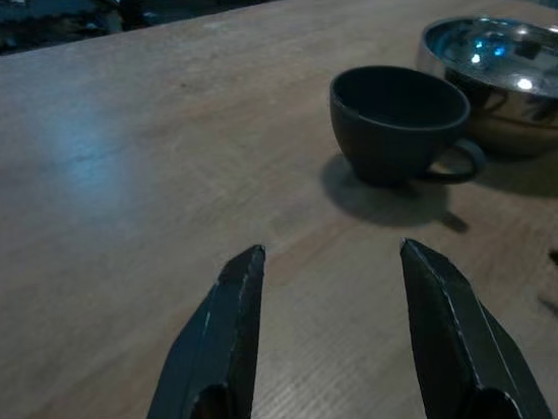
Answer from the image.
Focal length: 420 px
closer one? point (280, 301) / point (353, 201)
Answer:
point (280, 301)
How much more distant from the viewpoint is point (356, 22) than point (173, 237), in centimeters? Just the number.
Answer:
30.2
So which is further, point (503, 369) or point (119, 338)?
Answer:
point (119, 338)
Point (382, 145) — depth, in centimeters? Just the number.
Answer:
26.4
Find the distance between point (503, 369) and point (382, 145). [centimeters] Just the number.
Answer:
21.2
Taking depth into account, what's the distance between point (353, 201) and point (173, 237), in centimeters? Just the number.
Answer:
11.9
